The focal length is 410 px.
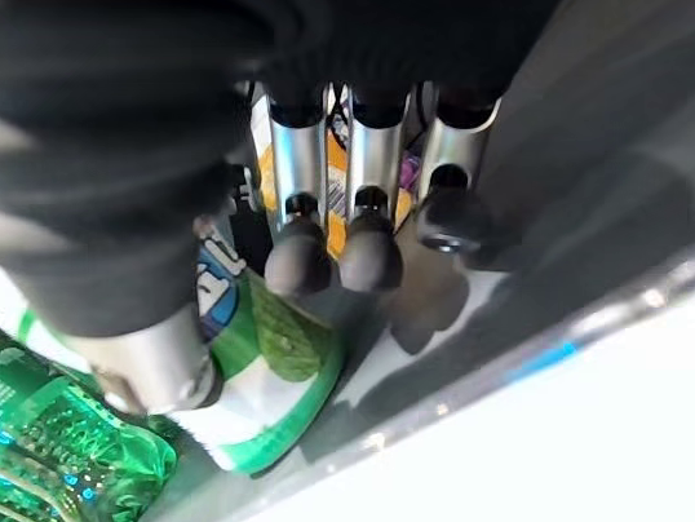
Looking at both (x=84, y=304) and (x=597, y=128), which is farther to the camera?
(x=597, y=128)

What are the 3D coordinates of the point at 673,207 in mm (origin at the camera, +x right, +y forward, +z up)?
(73, 94, 12)

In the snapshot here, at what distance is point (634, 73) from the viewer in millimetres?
139

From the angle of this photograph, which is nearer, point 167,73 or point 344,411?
point 167,73

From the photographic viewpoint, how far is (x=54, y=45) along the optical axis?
0.045 meters

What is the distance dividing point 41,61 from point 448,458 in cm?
11.3

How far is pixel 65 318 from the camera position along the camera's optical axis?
7.7 centimetres

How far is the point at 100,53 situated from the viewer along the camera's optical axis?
0.155ft

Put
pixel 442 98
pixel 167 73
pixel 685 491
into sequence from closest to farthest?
pixel 167 73
pixel 685 491
pixel 442 98

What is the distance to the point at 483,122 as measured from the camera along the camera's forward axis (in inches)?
4.43

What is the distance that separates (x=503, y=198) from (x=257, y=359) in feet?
0.375

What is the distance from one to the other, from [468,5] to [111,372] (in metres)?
0.102

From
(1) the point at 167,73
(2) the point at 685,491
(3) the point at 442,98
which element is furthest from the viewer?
(3) the point at 442,98

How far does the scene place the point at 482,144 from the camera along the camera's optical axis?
0.117 m

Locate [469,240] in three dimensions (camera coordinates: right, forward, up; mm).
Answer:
(33, 111, 5)

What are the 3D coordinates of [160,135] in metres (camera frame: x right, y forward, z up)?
(-0.026, 0.058, 0.017)

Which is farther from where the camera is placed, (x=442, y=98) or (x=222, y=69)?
(x=442, y=98)

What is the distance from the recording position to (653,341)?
8.3 cm

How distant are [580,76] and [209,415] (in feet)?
0.646

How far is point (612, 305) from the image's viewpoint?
9.0cm

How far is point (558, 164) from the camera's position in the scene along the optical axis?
0.469ft

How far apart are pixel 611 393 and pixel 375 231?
70mm

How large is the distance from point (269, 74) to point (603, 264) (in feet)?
0.281
